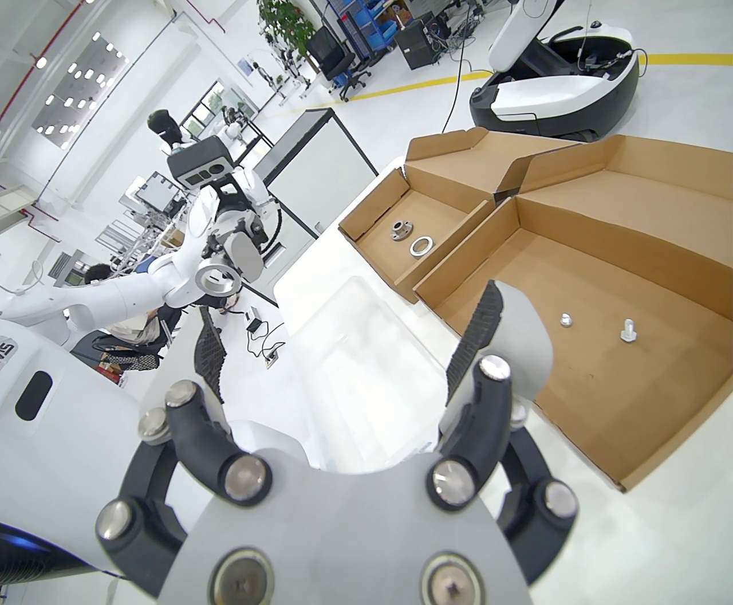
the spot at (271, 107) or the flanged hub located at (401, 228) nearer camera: flanged hub located at (401, 228)
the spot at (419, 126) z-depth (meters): 2.4
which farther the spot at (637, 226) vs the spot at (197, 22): spot at (197, 22)
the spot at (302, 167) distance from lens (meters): 0.9
